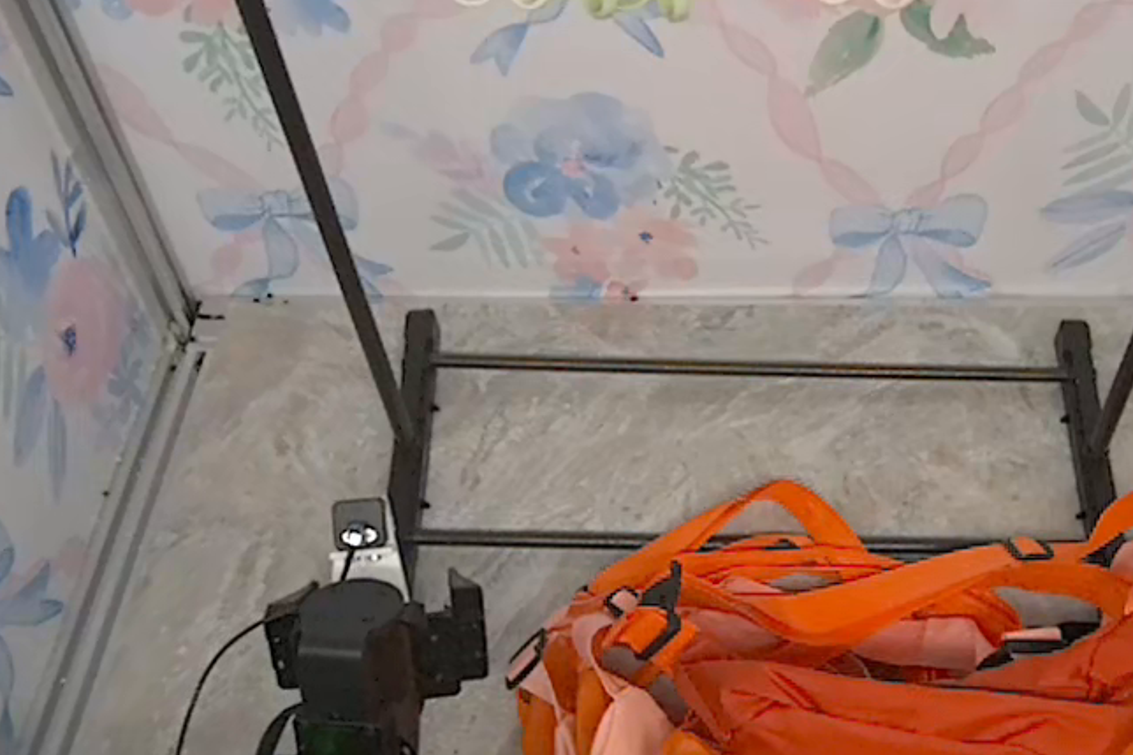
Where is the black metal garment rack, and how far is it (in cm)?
(498, 435), 113.9 cm
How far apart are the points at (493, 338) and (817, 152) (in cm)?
34.1
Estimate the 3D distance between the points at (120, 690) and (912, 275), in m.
0.771
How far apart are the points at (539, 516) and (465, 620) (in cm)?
22.2
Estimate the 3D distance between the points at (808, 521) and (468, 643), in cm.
30.9
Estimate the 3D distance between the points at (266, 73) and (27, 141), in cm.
36.6
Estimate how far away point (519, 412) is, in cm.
116.0
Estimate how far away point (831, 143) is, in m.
1.137
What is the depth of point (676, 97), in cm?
110.7
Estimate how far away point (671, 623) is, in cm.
86.2
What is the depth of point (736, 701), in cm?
75.5
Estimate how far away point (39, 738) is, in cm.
101.1
